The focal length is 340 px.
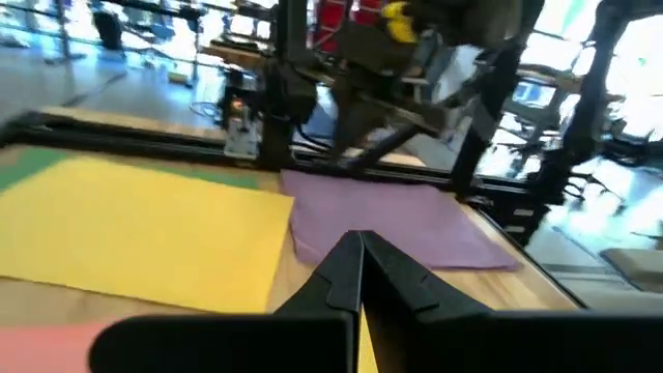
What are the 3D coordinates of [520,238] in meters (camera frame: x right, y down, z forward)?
(0.408, 0.107, 0.728)

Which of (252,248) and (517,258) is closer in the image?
(252,248)

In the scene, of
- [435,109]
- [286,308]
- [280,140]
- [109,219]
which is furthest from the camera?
[280,140]

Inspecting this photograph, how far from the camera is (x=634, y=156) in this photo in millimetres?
3136

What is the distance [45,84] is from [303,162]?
3530 millimetres

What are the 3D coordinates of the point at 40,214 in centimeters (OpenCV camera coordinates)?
(-30.8, 2.7, 34.9)

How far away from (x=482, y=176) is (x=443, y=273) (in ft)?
1.258

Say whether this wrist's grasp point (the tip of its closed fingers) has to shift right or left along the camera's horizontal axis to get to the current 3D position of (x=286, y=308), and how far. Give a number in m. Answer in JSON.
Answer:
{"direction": "left", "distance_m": 0.019}

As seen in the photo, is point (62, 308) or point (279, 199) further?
point (279, 199)

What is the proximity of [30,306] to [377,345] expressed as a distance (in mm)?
304

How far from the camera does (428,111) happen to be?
321mm

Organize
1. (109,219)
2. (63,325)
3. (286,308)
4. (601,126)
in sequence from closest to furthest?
(286,308) → (63,325) → (109,219) → (601,126)

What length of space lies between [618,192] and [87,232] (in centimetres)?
433.2

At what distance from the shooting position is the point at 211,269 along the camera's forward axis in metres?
0.336

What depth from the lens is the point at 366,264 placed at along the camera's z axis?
87 millimetres

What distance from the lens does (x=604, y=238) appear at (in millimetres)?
2573

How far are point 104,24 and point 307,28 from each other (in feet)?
15.295

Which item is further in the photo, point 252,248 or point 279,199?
point 279,199

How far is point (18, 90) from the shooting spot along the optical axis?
2659 millimetres

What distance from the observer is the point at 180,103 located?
130.85 inches

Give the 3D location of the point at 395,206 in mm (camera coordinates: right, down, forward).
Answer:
(100, 28, 550)

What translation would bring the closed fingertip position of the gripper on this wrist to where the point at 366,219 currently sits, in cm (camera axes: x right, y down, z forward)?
(3.7, 2.4, 38.4)

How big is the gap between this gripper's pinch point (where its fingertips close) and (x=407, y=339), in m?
0.048

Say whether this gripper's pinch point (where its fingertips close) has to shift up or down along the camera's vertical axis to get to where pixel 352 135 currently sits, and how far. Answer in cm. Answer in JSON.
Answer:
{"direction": "up", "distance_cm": 7.5}

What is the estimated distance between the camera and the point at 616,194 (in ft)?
10.852

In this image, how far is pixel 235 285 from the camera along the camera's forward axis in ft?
1.064

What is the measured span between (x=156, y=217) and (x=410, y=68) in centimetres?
32.4
